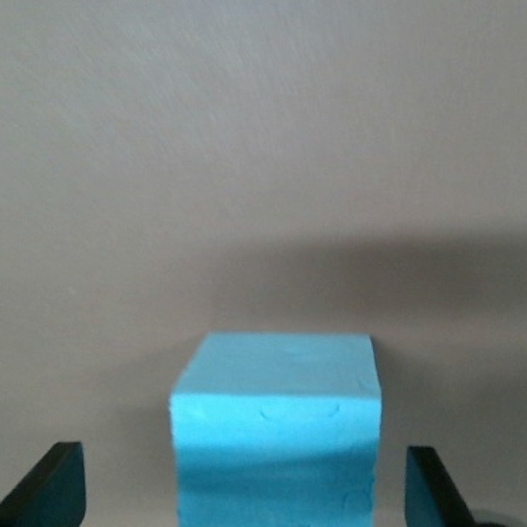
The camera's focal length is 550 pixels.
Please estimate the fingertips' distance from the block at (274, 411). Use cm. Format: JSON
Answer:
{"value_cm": 1.8}
